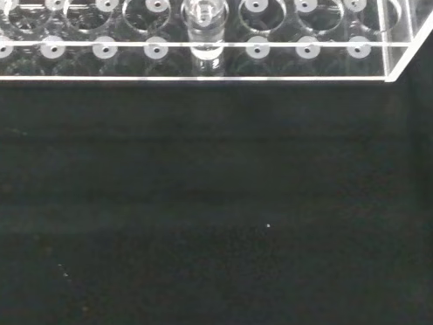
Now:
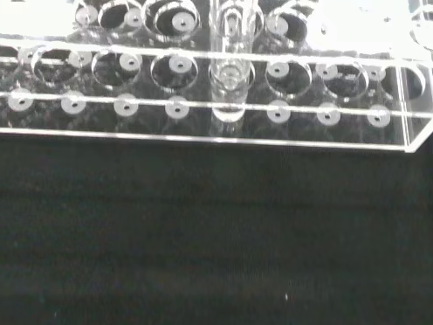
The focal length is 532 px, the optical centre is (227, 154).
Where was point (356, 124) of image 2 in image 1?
[337, 57]
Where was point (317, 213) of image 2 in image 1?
[298, 146]
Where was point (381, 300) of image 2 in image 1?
[360, 226]
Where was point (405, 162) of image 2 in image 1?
[386, 92]
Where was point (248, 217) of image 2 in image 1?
[230, 152]
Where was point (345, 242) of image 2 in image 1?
[325, 173]
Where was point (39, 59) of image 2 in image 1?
[18, 6]
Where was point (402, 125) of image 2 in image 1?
[382, 55]
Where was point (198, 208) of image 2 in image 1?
[182, 146]
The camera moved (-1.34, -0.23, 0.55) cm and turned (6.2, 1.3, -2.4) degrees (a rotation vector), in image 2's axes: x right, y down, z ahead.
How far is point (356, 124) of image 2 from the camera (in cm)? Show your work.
In image 1: (337, 57)
Lens distortion: small
Corrected for the turn = (337, 57) rotated by (-6.2, -1.3, 2.4) degrees = (326, 120)
Disparity in x = 326 - 356 = -30 px
Pixels from centre = 326 - 227 = 99 px
Depth = (focal length * move right - pixels from centre * move ahead) / disparity = (532 * (-1.34) - 99 * 0.55) / (-30) = (-712.88 - 54.45) / (-30) = -767.33 / (-30) = 25.6 cm
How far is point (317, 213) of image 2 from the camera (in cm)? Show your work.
In image 1: (298, 146)
Lens distortion: small
Corrected for the turn = (298, 146) rotated by (-6.2, -1.3, 2.4) degrees = (285, 206)
Disparity in x = 285 - 317 = -32 px
Pixels from centre = 285 - 227 = 58 px
Depth = (focal length * move right - pixels from centre * move ahead) / disparity = (532 * (-1.34) - 58 * 0.55) / (-32) = (-712.88 - 31.9) / (-32) = -744.78 / (-32) = 23.3 cm
